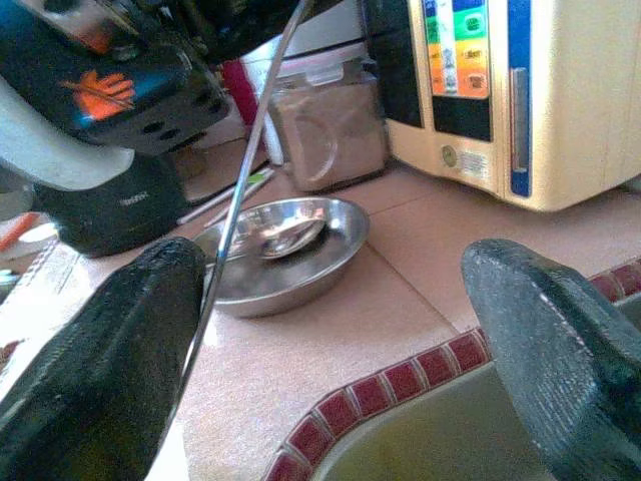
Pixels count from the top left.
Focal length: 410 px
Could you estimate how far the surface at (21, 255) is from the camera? That's 52.2 centimeters.
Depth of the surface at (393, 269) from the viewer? Close to 30.3 centimeters.
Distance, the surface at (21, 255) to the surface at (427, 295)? Around 52.4 centimeters.
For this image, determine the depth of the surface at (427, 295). Looks like 26.9 centimeters.
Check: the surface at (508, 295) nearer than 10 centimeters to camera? yes
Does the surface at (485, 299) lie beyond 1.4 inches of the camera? yes
